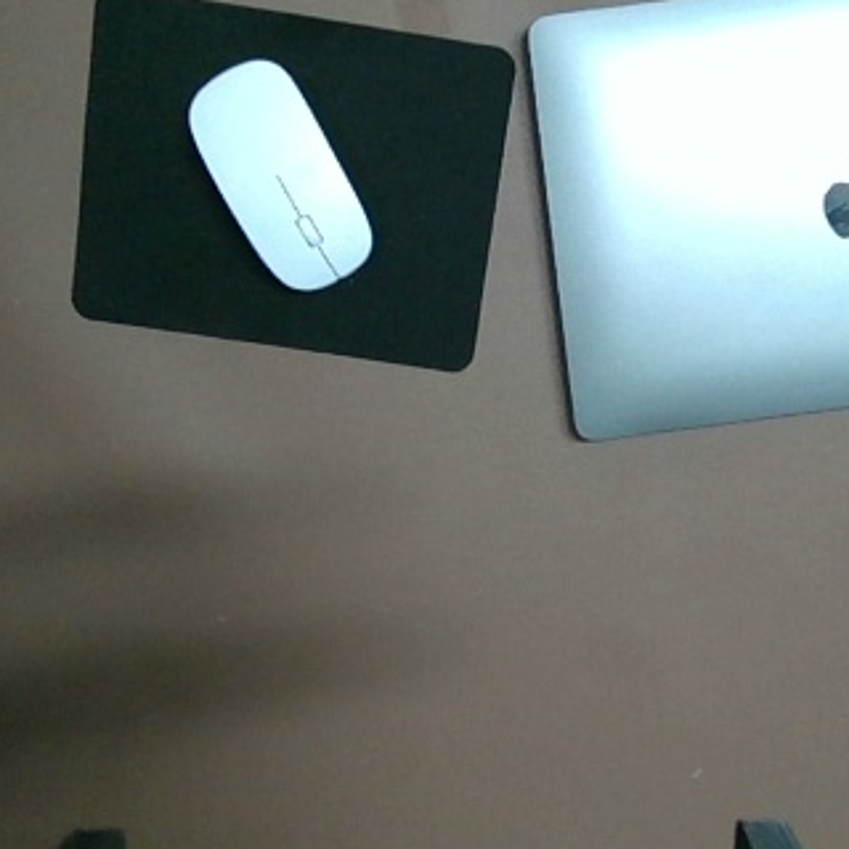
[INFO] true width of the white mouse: 5.5 centimeters
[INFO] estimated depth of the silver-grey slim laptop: 51.4 centimeters
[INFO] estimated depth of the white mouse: 48.8 centimeters
